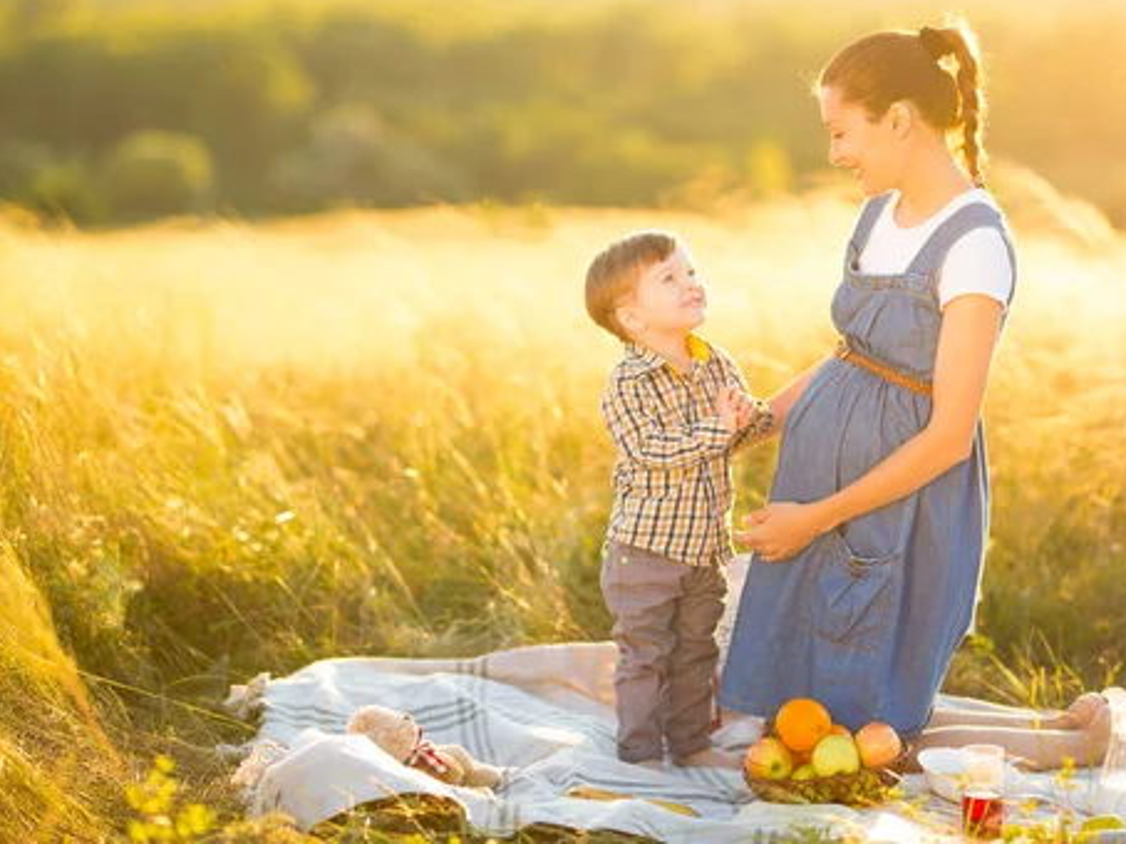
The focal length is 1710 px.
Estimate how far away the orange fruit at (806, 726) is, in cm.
377.9
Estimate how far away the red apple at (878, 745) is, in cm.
376.4
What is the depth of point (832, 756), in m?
3.672
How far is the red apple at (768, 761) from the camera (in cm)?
371.7
